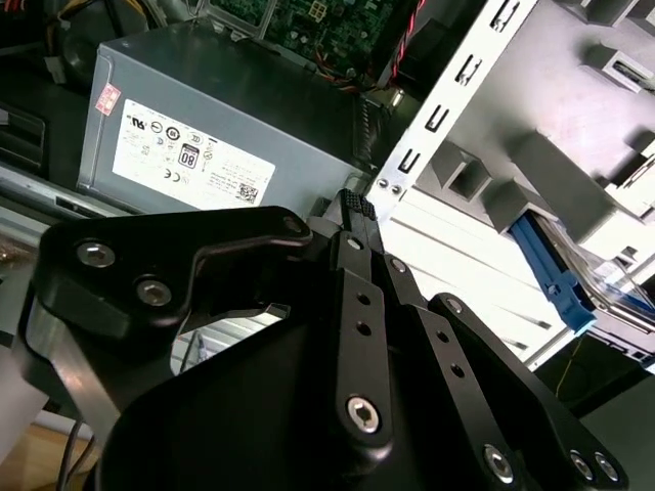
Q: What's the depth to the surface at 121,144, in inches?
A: 8.0in
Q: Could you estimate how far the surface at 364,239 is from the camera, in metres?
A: 0.138m
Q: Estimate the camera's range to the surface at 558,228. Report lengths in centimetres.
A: 33.6cm
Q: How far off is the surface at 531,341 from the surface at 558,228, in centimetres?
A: 20.1cm
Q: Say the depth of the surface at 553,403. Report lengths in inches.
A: 3.6in
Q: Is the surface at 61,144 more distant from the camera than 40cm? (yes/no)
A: no
